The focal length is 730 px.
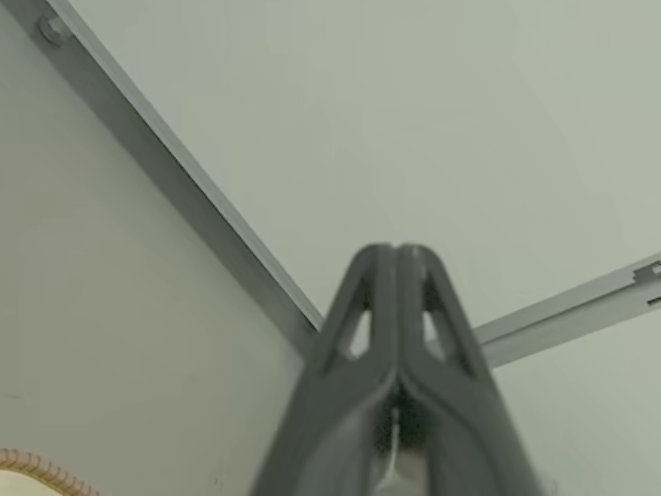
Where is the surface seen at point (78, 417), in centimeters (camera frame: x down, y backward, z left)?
(15.6, -69.2, 23.1)

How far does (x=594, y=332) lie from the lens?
943mm

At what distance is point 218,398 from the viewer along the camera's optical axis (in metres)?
0.864

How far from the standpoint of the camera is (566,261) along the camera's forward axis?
0.888 m

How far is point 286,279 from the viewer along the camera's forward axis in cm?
97.2

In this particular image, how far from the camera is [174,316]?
2.817ft

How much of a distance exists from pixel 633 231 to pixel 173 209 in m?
0.564

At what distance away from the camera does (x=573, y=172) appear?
81.9 centimetres

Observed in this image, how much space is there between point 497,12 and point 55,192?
0.495 meters

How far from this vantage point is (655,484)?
1.085m

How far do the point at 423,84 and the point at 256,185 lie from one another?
238 mm

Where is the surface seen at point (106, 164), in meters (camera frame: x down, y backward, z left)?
(-0.098, -0.868, 0.260)

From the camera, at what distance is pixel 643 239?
0.857 metres

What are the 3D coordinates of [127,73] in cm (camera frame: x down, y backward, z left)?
(-19.6, -83.1, 22.7)

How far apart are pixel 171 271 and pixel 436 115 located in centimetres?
36.2

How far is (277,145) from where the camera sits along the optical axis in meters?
0.854
